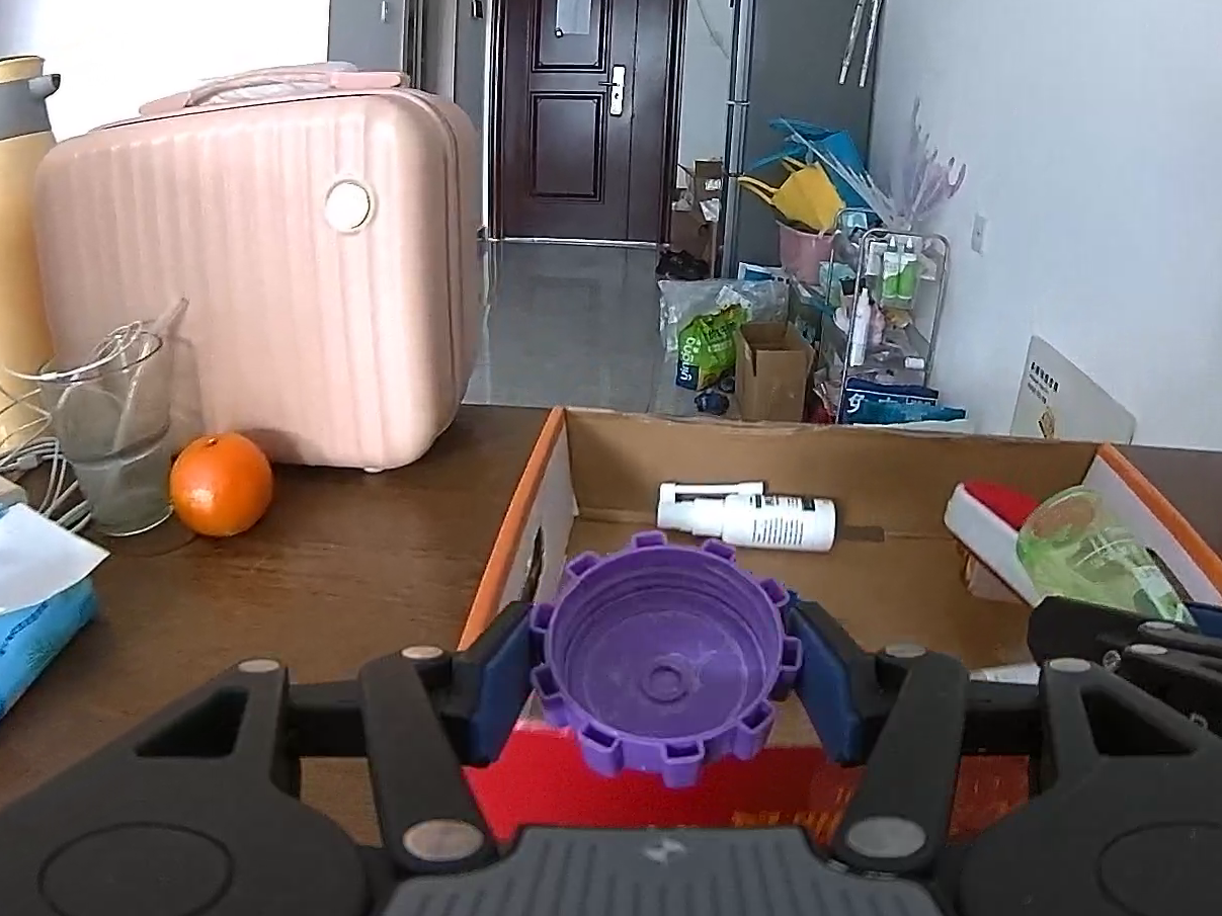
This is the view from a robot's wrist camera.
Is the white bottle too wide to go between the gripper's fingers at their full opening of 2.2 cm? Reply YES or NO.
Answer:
YES
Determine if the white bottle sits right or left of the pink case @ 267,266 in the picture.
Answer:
right
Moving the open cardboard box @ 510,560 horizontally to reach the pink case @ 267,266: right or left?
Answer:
left
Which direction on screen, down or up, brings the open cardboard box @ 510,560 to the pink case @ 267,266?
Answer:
up
